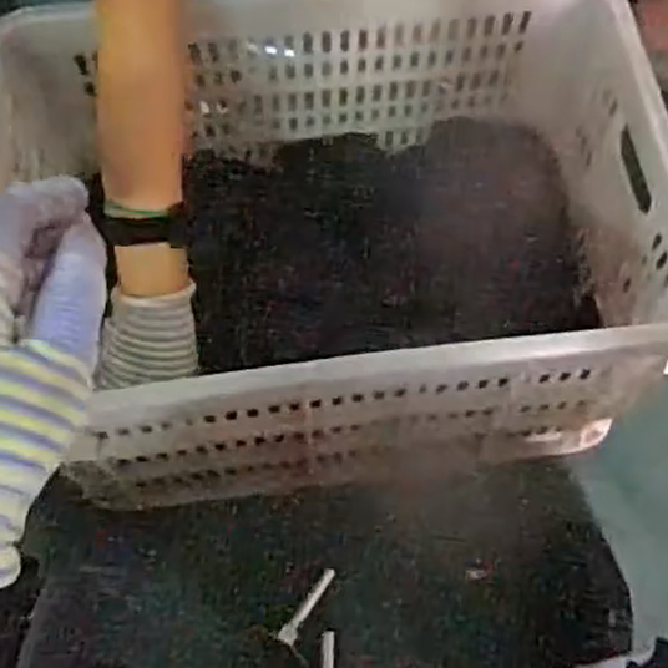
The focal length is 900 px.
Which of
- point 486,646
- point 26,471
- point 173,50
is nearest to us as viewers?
point 26,471

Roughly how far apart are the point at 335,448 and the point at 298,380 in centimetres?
24.2

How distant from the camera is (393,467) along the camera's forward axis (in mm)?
857

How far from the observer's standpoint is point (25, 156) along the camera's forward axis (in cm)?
75.6

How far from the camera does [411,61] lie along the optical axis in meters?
0.843

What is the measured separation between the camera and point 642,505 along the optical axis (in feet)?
2.928

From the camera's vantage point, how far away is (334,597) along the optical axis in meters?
0.824

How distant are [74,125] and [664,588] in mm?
693

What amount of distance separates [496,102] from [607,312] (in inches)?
9.64

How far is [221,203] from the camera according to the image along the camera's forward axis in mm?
929

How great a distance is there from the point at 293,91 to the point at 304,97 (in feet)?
0.050

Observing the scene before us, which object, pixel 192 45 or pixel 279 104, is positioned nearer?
pixel 192 45

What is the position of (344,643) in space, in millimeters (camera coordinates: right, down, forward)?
(10, 278, 812)

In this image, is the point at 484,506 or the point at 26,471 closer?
the point at 26,471

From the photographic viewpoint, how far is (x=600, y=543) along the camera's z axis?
0.820 m

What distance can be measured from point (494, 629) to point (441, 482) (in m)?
0.139

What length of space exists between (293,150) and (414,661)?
514 mm

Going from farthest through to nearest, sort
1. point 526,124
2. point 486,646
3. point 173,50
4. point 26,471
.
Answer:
point 526,124 → point 486,646 → point 173,50 → point 26,471

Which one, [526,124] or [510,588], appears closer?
[510,588]

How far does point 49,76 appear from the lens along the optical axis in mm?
764

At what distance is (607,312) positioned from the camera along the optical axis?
0.849m

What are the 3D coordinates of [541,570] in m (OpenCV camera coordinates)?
(0.188, 0.214, 0.816)

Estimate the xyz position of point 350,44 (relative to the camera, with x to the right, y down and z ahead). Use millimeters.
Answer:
(15, -264, 814)
